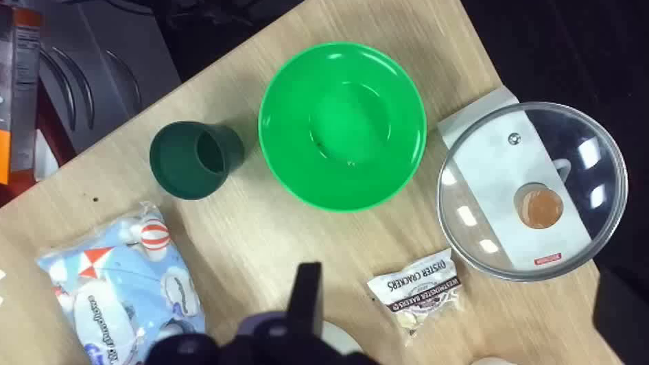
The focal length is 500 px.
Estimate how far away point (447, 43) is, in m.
0.503
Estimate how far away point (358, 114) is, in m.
0.531
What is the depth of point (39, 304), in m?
0.631
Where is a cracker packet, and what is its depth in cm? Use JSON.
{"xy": [418, 290], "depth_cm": 56.0}
